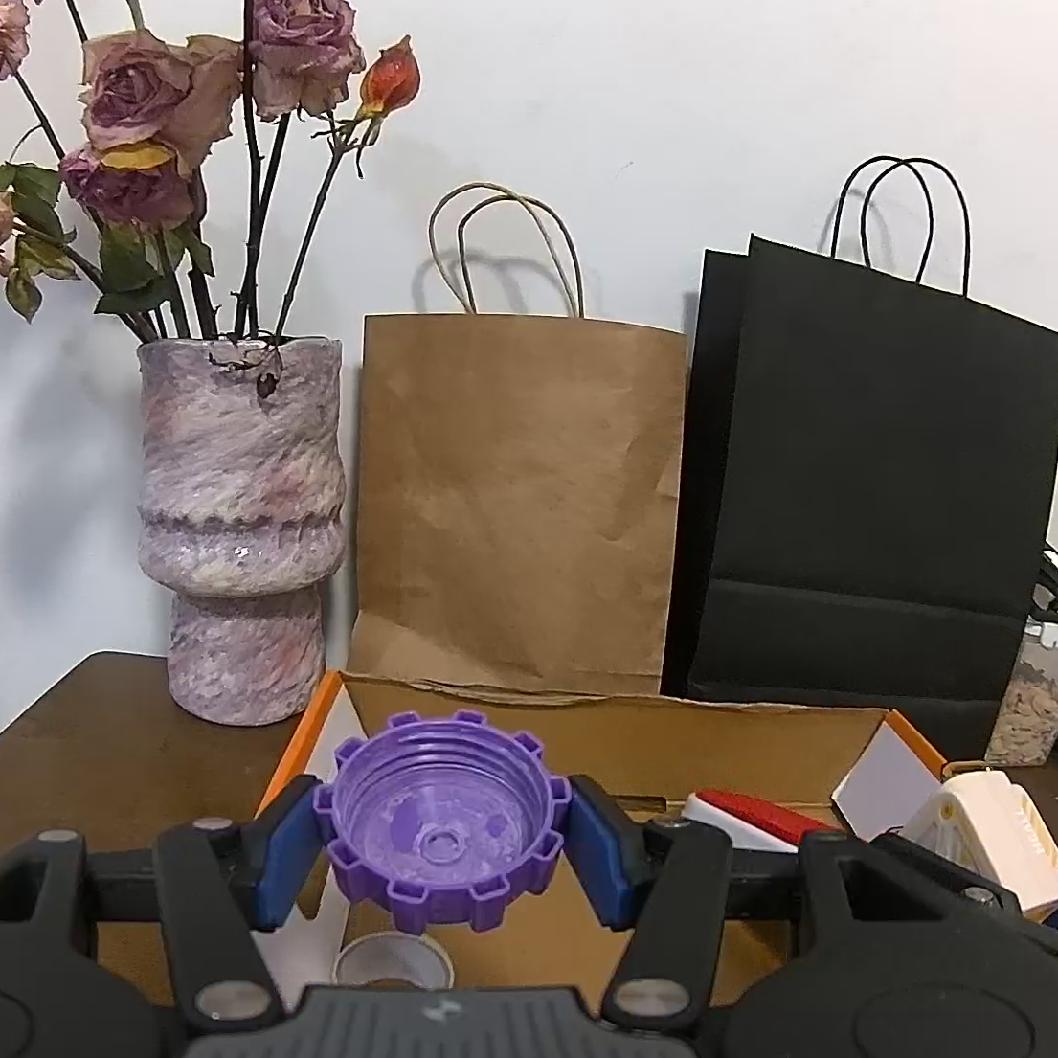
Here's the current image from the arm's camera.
- In this image, is the purple toothed bottle cap at 440,821 narrower than 0.09 m?
- yes
- In this image, is the mottled vase at 244,462 narrower than 0.3 m?
- yes
- For the log: distance between the purple toothed bottle cap at 440,821 and the cardboard box at 861,770, in m? No need to be exact.
- 0.33 m
